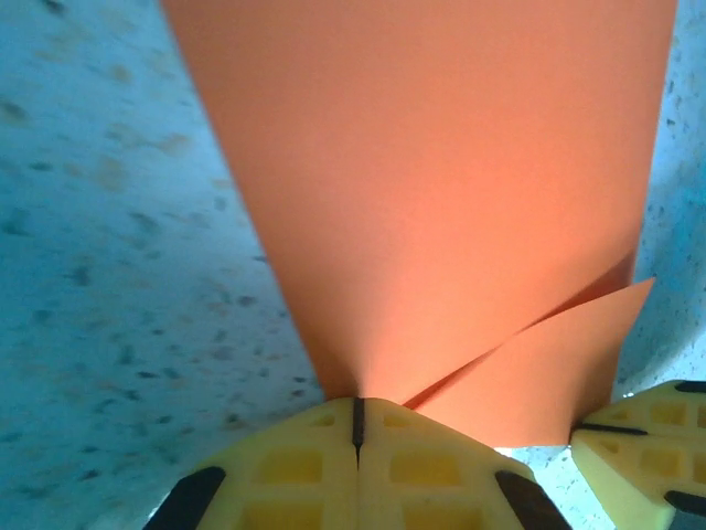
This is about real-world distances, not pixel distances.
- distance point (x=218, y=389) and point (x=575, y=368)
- Just about 116 millimeters.
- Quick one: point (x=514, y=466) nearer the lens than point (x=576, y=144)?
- Yes.
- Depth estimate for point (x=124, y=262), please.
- Approximately 60 millimeters.
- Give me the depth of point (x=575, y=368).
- Its depth is about 140 millimeters.
